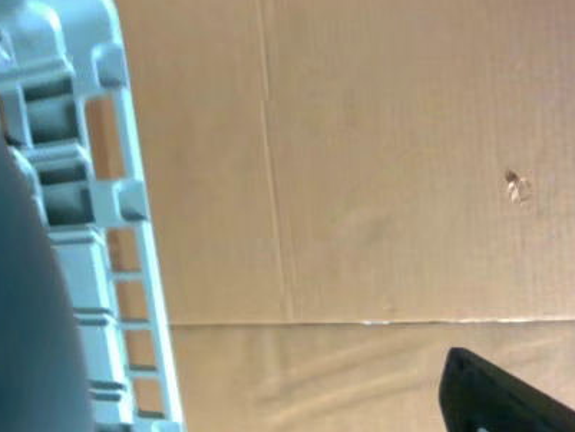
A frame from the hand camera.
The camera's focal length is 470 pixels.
### From this vantage point, how far off is the surface at (260,172) (m)? Leave out the unit.
0.443

### how far between the surface at (260,172) and the surface at (412,89)
Give it in m. Leave out the unit.
0.150

### Along the viewing direction, how far away is the surface at (504,405) (m)? Leave out the unit.
0.075

